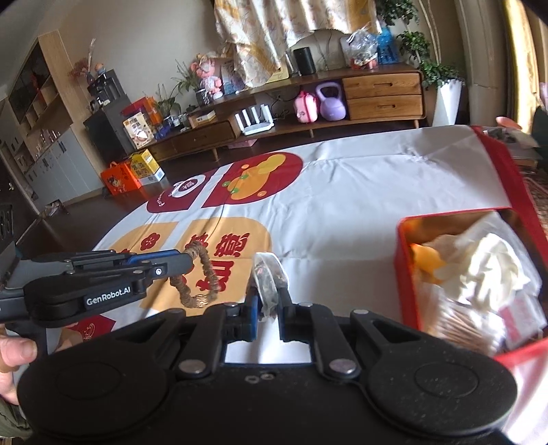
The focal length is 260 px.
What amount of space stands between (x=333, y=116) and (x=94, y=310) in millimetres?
1619

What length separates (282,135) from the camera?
183.2cm

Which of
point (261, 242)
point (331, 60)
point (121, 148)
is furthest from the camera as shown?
point (121, 148)

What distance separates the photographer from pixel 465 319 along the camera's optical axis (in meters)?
0.15

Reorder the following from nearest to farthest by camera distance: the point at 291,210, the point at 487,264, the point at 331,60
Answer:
1. the point at 487,264
2. the point at 291,210
3. the point at 331,60

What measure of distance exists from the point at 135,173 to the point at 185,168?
1.689 ft

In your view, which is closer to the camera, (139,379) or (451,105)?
(139,379)

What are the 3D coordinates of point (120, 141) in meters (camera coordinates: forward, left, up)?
(1.957, 1.373, 0.846)

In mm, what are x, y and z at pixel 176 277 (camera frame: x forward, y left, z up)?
(195, 75, -36)

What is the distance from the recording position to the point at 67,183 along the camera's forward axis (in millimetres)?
2645

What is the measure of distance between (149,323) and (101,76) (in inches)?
107.02

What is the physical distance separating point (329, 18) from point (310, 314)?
1.70 meters

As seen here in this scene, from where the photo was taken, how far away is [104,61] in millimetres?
1671

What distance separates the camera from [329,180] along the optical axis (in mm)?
458

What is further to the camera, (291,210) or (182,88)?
(182,88)

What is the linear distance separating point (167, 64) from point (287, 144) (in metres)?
1.27

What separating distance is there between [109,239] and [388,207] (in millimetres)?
651

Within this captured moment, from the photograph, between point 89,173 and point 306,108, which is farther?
point 89,173

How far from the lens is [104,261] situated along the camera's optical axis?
17.1 centimetres

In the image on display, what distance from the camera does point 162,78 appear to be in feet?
5.83

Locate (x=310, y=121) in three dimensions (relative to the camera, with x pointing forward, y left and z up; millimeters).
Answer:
(1531, -267, 723)

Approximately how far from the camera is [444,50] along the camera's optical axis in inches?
38.71

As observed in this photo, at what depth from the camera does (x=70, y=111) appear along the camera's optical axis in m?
1.89
